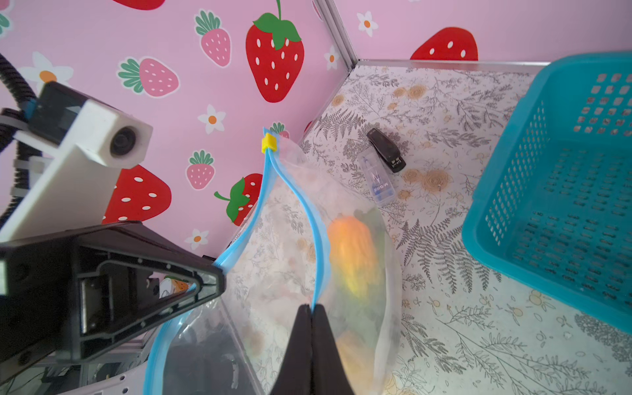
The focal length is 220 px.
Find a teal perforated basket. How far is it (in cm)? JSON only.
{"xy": [547, 226], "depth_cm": 28.8}
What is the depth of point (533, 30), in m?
0.37
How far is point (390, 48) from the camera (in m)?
0.59
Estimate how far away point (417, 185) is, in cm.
40.8
